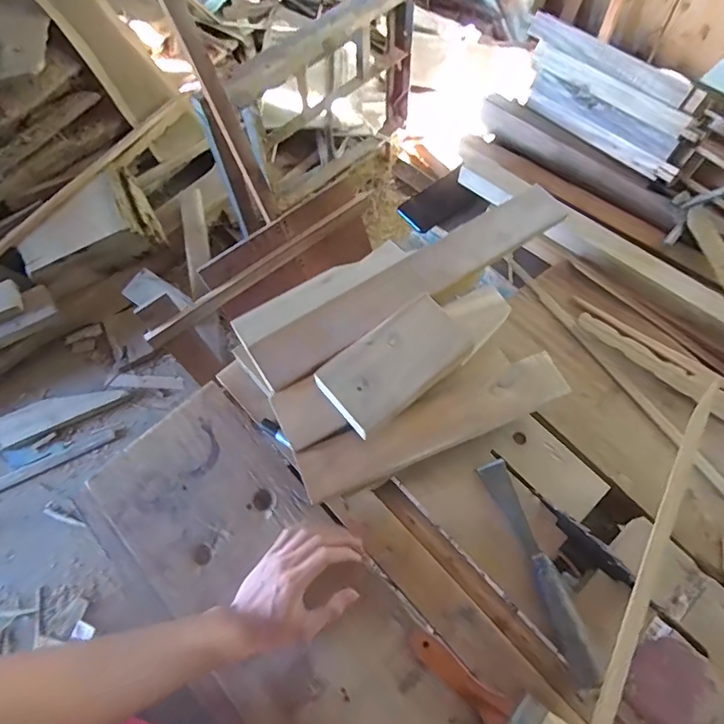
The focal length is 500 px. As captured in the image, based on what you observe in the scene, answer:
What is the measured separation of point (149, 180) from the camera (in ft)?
6.620

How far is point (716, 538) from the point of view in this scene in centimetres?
62.5

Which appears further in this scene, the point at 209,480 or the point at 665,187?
the point at 665,187

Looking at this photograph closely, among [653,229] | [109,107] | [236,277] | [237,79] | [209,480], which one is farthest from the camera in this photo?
[109,107]

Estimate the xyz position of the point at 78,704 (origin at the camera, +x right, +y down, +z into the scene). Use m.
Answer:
(-0.223, 0.269, 0.391)

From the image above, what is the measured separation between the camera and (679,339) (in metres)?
0.750

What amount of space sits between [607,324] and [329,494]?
1.596ft

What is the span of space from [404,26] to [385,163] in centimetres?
53.3

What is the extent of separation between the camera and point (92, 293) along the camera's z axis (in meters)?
1.741

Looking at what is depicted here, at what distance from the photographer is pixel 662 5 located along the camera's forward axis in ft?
6.909

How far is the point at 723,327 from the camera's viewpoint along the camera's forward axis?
0.738 m

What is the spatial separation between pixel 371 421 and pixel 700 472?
0.445 metres

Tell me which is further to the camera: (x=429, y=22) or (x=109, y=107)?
(x=429, y=22)

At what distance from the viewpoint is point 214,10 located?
89.13 inches

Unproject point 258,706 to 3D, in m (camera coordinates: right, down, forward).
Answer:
(-0.109, 0.364, 0.525)

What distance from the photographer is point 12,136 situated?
196.0 cm

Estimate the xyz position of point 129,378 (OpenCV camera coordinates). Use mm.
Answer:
(-810, 58, 1733)

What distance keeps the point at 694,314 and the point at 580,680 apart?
54.4 cm

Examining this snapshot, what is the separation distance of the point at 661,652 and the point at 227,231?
74.46 inches

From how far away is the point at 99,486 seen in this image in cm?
63.5

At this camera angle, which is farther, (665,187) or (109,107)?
(109,107)

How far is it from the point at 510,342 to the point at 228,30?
2.308 meters

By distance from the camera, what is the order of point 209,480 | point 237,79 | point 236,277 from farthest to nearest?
point 236,277
point 237,79
point 209,480
